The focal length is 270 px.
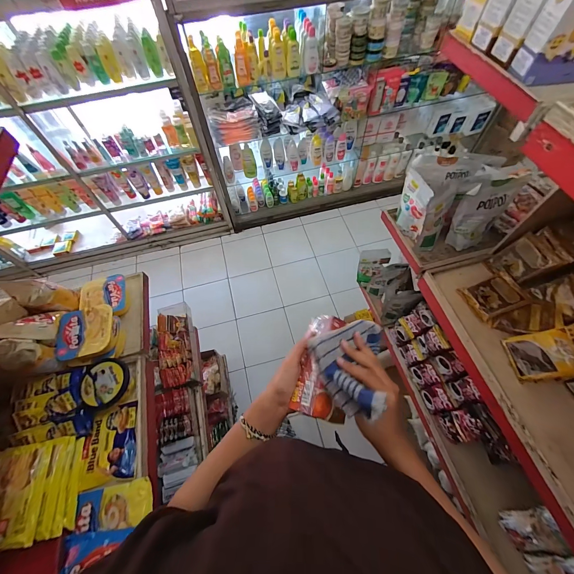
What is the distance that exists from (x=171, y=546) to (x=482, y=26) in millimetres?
738

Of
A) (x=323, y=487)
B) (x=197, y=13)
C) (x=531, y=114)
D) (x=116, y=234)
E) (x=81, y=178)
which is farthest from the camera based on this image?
(x=116, y=234)

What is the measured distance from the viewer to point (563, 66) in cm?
36.9

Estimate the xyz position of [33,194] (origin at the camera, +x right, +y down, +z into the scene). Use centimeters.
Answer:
(-138.5, -50.8, 147.3)

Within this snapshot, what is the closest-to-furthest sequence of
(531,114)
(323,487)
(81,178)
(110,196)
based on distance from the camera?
(323,487) → (531,114) → (81,178) → (110,196)

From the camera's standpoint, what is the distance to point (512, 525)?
28.51 inches

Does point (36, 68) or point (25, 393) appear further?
point (36, 68)

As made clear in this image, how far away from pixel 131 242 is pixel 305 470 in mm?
2008

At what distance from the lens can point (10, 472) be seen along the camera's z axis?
0.457 metres

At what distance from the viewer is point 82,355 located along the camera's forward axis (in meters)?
0.544

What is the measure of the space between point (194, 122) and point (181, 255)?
888 mm

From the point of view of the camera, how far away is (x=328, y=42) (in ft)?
4.209

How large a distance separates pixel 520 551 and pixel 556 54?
1112 millimetres

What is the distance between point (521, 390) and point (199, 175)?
5.614 feet

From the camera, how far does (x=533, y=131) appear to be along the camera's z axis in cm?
38.0

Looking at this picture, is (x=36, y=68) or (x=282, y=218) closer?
(x=36, y=68)

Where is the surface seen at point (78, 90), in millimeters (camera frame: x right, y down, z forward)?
(-876, -825, 1130)

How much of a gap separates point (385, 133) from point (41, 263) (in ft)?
8.286

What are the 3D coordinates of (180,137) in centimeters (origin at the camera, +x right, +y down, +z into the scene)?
(-55.5, -77.9, 140.6)

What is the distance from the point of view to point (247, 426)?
38.4 cm

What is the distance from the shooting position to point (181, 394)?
0.896 m

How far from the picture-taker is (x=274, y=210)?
1960 mm

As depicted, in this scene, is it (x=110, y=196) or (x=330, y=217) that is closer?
(x=110, y=196)
